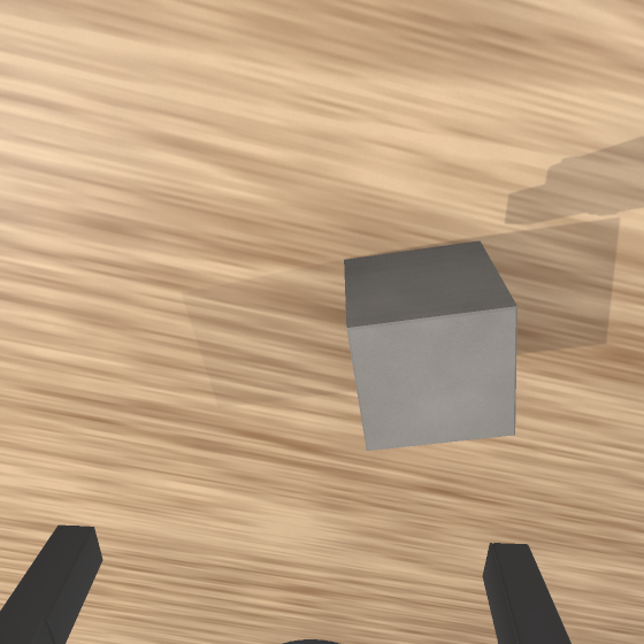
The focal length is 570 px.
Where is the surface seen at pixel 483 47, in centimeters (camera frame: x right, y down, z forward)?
(6.1, -10.3, 21.4)

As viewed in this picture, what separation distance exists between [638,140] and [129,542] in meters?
0.356

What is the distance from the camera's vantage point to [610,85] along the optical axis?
220 mm

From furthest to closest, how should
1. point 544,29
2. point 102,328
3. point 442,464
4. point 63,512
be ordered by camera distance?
point 63,512 → point 442,464 → point 102,328 → point 544,29

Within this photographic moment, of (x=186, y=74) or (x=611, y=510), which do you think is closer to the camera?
(x=186, y=74)

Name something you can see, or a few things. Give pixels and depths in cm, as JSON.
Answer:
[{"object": "cube", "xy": [431, 346], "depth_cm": 21.0}]

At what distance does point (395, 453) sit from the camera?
0.320 m

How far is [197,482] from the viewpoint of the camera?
1.099ft

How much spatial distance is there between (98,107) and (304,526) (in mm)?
259

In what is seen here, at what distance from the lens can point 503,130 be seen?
0.229 metres

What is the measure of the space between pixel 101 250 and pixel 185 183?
0.053 metres

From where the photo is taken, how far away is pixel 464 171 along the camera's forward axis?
23.8 cm

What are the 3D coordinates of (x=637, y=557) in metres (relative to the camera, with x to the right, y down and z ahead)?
(0.201, 0.150, 0.362)

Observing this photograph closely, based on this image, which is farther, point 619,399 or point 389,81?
point 619,399

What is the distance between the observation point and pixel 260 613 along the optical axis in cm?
40.0

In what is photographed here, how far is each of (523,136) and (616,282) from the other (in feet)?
0.281

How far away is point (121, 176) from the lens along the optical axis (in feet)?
0.793

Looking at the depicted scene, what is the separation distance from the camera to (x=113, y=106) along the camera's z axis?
22.7 centimetres
